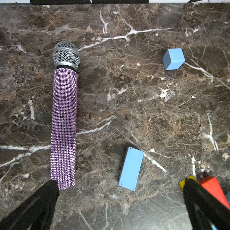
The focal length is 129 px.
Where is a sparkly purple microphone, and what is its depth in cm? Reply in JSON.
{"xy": [63, 127], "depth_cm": 20.0}
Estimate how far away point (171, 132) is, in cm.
25.2
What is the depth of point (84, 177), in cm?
21.9
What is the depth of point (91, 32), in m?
0.30
